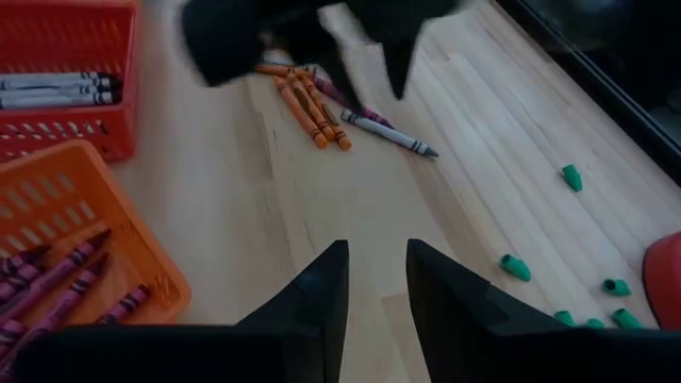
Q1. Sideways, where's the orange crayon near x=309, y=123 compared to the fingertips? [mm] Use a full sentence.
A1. I need to move sideways to line up with the orange crayon near x=309, y=123, and the move is 39 mm left.

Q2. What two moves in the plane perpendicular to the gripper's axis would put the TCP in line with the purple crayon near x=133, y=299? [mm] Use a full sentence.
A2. To line the gripper up with the purple crayon near x=133, y=299 in its own frame, it should move 124 mm left and 63 mm down.

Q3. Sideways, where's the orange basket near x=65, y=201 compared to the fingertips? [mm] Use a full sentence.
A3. I need to move sideways to line up with the orange basket near x=65, y=201, and the move is 166 mm left.

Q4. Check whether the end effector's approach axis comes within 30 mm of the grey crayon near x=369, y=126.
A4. Yep

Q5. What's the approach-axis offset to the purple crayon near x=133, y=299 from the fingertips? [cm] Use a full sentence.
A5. For the fingertips to be even with the purple crayon near x=133, y=299, the arm must advance 5.8 cm.

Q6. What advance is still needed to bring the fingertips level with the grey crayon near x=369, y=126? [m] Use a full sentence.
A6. Looking down the gripper's axis, the fingertips are behind the grey crayon near x=369, y=126 by 0.208 m.

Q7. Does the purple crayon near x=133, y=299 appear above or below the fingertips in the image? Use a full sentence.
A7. In the image, the purple crayon near x=133, y=299 is below the fingertips.

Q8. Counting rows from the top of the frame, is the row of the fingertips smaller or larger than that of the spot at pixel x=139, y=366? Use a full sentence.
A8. The row number is smaller for the fingertips.

